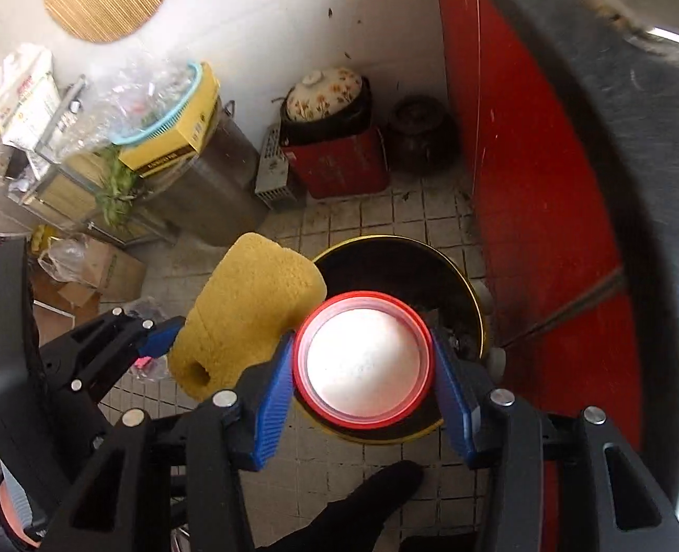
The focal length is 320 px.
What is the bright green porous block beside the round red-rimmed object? The block is yellow, not green.
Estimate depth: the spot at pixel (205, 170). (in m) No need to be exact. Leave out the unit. 0.77
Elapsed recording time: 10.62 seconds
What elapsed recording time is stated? 10.62 seconds
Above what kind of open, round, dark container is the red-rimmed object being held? Bin
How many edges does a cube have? Twelve edges
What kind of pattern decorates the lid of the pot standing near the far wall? A floral pattern
